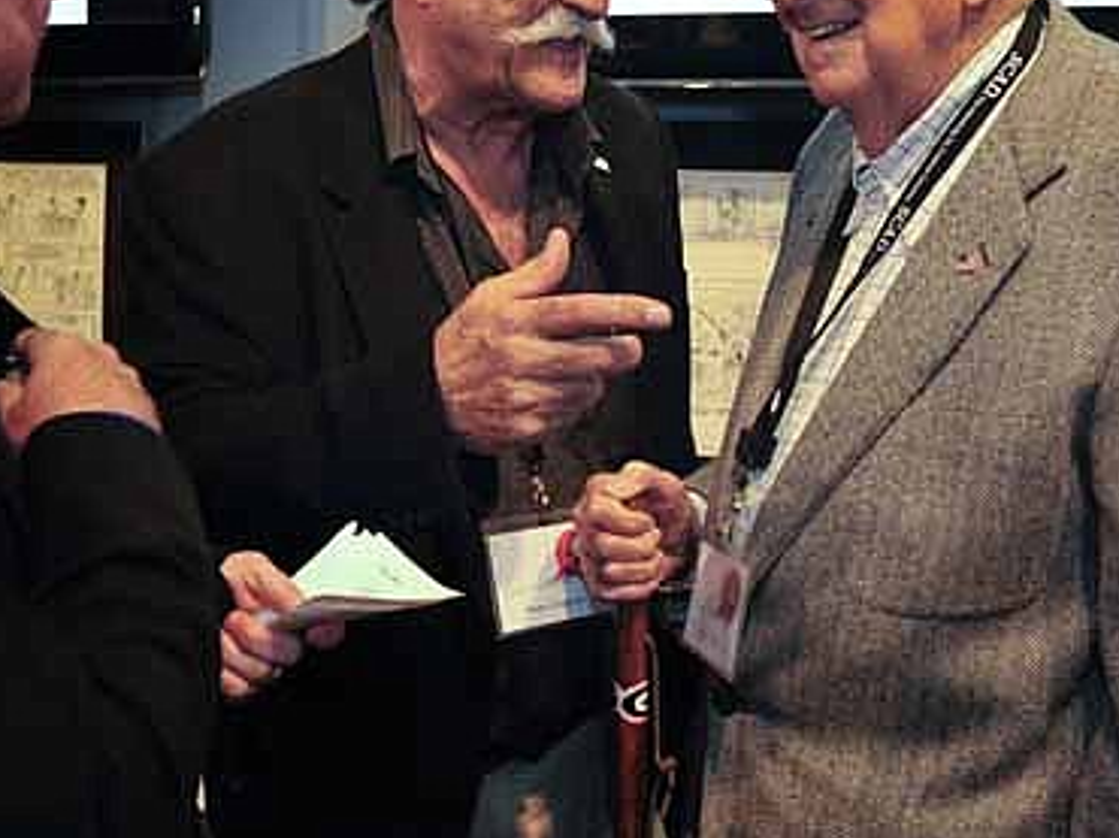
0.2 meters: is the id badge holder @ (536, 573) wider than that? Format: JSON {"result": false}
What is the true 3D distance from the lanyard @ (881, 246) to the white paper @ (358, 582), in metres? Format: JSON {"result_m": 0.41}
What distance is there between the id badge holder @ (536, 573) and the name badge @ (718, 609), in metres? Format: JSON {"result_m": 0.16}
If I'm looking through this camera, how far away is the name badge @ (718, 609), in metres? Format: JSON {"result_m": 1.35}
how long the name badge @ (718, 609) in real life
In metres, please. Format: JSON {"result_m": 0.09}
